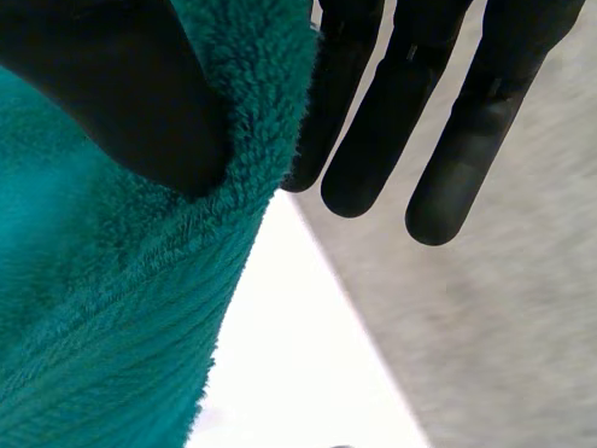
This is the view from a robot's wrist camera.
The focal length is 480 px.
Q: What's the depth of the point at x=302, y=366 in this frame?
[A] 56.0 cm
[B] 91.8 cm
A: A
Q: Give me the depth of the point at x=511, y=251.
[A] 133.8 cm
[B] 29.4 cm
[C] 13.8 cm
[D] 62.7 cm
A: D
Q: Measure the straight-line distance from the point at x=302, y=366 to the point at x=426, y=23.
[A] 49.3 cm
[B] 22.6 cm
[C] 10.4 cm
[D] 4.8 cm
A: A
Q: Is the point at x=376, y=378 more distant from the camera than 200 cm?
[A] Yes
[B] No
A: B
Q: Could you estimate how far the point at x=457, y=60 is from the camera?
[A] 31.6 cm
[B] 129.9 cm
[C] 15.6 cm
[D] 64.1 cm
A: D
